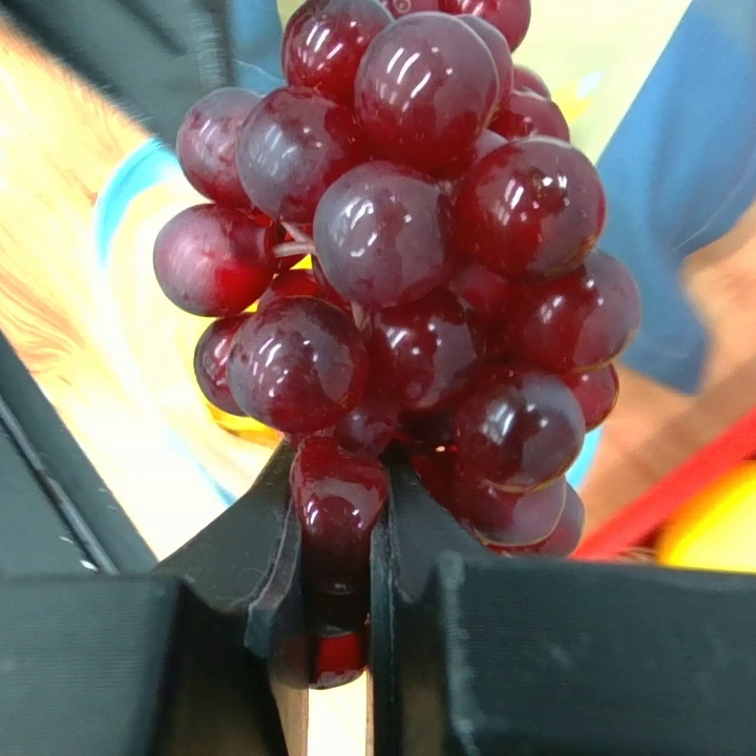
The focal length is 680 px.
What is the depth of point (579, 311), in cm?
10.2
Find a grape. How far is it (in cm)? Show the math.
Position in the image: (406, 268)
Edge pixels: (374, 163), (387, 308)
Apparent size = √((387 - 374)² + (308 - 163)²) = 146 px
True size ≈ 2.1 cm
Depth = focal length × true size / apparent size = 680 × 2.1 / 146 = 9.8 cm
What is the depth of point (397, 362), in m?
0.103
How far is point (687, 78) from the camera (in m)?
0.296
